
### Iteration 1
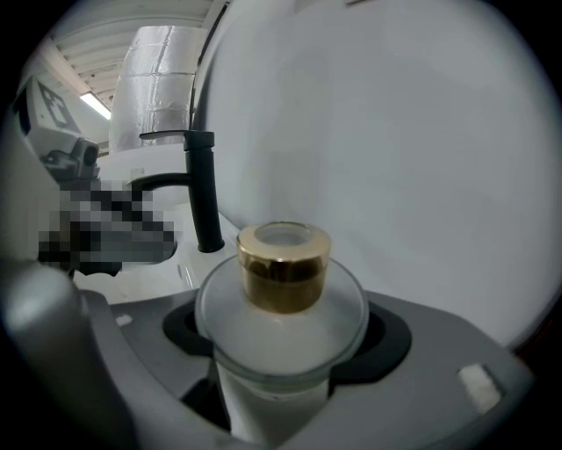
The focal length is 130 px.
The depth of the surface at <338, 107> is 96 millimetres.
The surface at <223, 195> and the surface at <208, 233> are 200 millimetres apart.
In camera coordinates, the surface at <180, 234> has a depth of 245 millimetres.
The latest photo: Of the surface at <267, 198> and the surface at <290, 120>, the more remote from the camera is the surface at <267, 198>.
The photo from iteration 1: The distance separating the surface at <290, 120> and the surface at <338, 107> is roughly 64 millimetres.

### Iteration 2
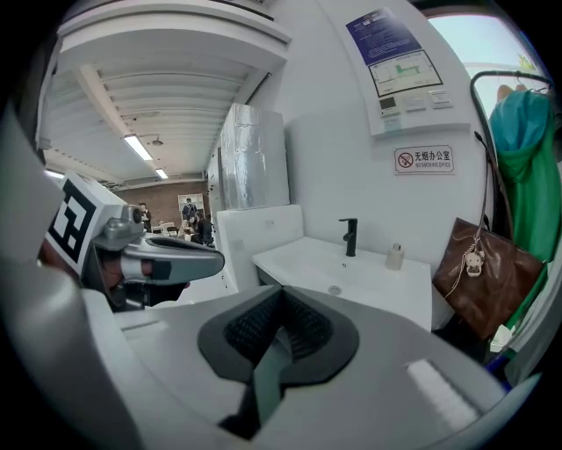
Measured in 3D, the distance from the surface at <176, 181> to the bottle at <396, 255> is 5555 millimetres.
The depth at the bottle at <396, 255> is 396 millimetres.
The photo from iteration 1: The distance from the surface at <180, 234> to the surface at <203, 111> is 559 millimetres.
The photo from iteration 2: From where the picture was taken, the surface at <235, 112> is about 633 millimetres away.
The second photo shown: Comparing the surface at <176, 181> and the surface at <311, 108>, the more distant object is the surface at <176, 181>.
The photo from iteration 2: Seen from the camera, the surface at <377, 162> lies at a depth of 495 millimetres.
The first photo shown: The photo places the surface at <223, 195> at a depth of 351 millimetres.
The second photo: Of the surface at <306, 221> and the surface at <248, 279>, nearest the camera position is the surface at <248, 279>.
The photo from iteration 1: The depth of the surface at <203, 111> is 431 millimetres.
